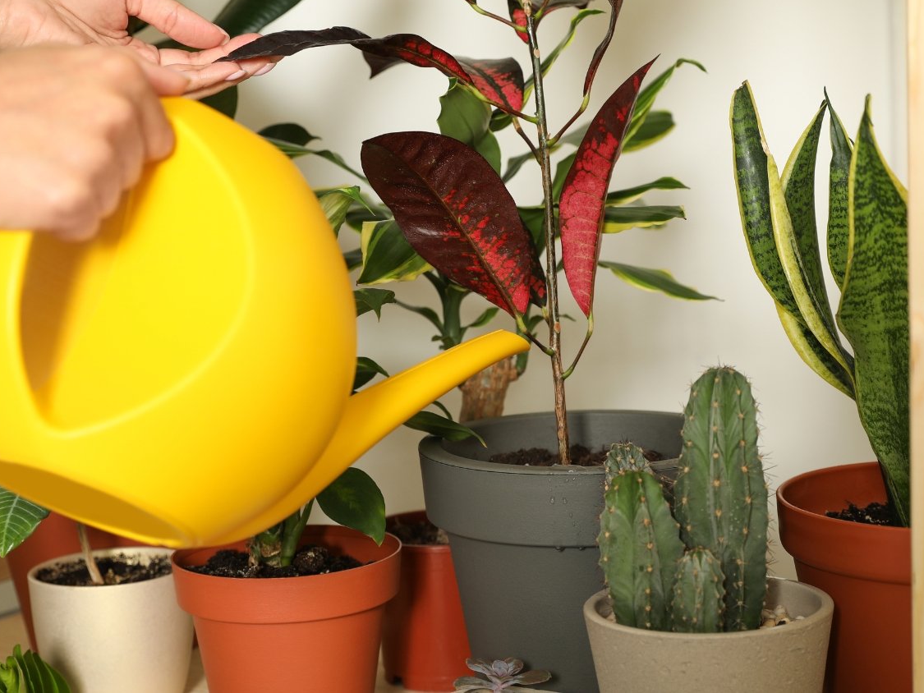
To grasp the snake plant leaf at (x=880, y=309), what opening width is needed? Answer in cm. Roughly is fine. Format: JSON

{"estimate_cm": 4}

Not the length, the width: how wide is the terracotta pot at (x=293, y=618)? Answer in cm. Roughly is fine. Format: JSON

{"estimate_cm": 11}

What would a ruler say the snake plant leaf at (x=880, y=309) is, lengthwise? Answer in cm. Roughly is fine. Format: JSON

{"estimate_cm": 21}

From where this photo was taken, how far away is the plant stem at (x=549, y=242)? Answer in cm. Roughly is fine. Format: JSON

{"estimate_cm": 84}

